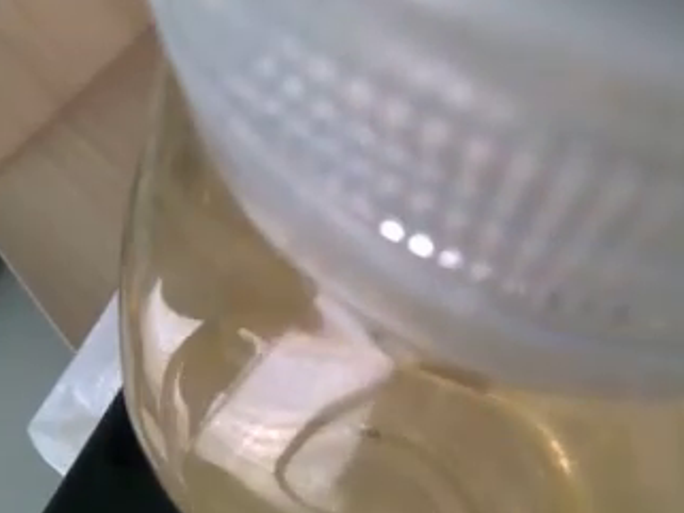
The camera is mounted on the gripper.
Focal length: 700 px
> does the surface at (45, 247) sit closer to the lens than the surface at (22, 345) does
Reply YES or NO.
YES.
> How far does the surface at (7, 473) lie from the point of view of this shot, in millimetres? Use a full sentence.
Along the camera's viewing axis, the surface at (7, 473) is 1443 mm out.
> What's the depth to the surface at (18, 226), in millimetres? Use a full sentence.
By my estimate, the surface at (18, 226) is 679 mm from the camera.
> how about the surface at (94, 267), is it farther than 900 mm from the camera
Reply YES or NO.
NO.
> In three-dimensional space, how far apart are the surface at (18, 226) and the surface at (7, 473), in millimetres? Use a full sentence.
Taking depth into account, the surface at (18, 226) and the surface at (7, 473) are 982 mm apart.
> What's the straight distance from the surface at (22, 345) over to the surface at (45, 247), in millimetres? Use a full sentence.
Between the surface at (22, 345) and the surface at (45, 247), the distance is 1132 mm.
